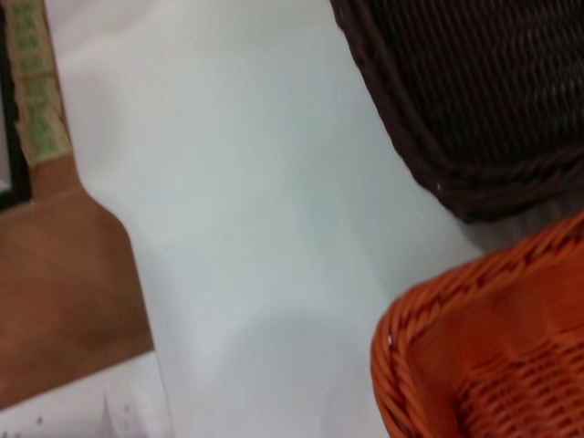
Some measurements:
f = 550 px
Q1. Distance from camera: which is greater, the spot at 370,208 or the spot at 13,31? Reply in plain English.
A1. When the spot at 370,208 and the spot at 13,31 are compared by camera distance, the farther is the spot at 13,31.

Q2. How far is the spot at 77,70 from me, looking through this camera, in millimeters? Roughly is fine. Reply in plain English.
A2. Measured from the camera, the spot at 77,70 is 410 millimetres away.

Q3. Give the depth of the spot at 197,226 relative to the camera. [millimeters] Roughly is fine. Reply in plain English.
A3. From the viewpoint of this photo, the spot at 197,226 is 347 millimetres away.

